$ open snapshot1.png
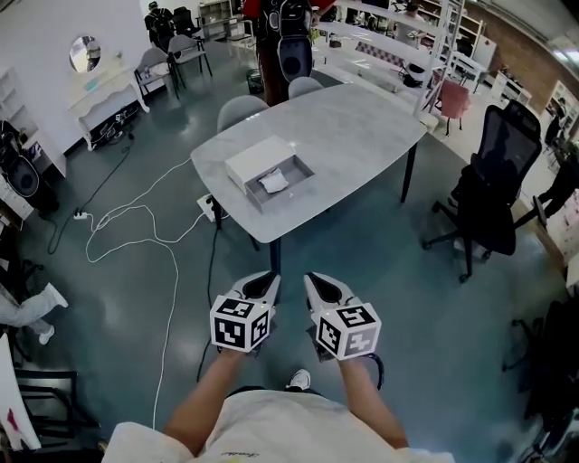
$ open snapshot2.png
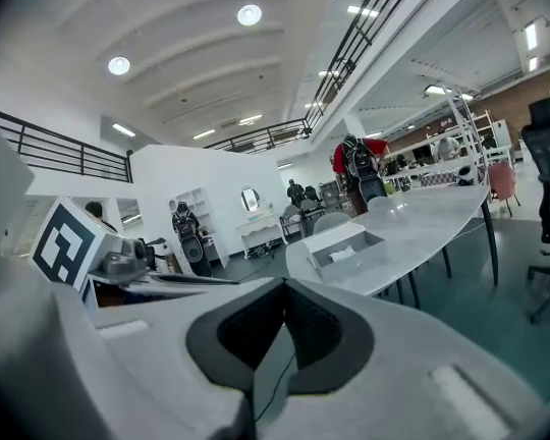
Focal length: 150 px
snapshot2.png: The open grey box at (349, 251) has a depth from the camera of 53 centimetres.
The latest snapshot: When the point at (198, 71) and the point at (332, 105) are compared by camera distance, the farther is the point at (198, 71).
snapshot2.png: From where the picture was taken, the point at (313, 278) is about 51 centimetres away.
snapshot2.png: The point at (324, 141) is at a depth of 451 centimetres.
